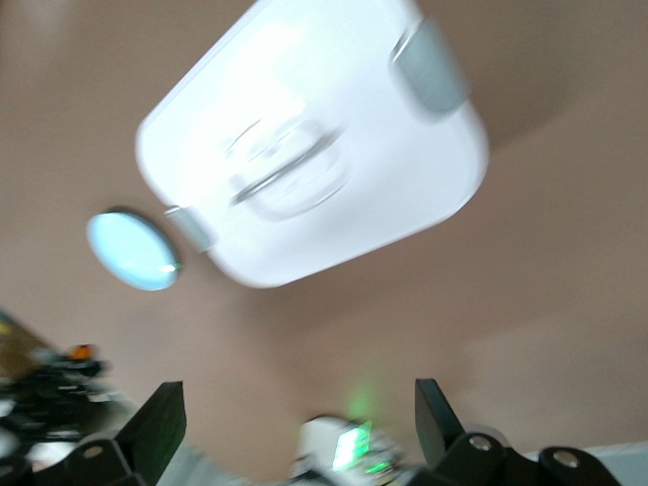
(1) Work out whether the spot at <197, 207> or the spot at <423, 247> is the more distant one.
Solution: the spot at <423, 247>
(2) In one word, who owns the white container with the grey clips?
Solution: Unknown
(3) Say the depth of the box @ <314, 141>.
Solution: 36.0cm
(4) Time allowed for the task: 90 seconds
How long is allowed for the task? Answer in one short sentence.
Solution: The task is allowed 90 seconds.
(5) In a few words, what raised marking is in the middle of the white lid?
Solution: A circle crossed by a bar
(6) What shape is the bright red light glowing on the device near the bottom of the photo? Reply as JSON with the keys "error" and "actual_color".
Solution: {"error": "the glowing light is not red", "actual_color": "green"}
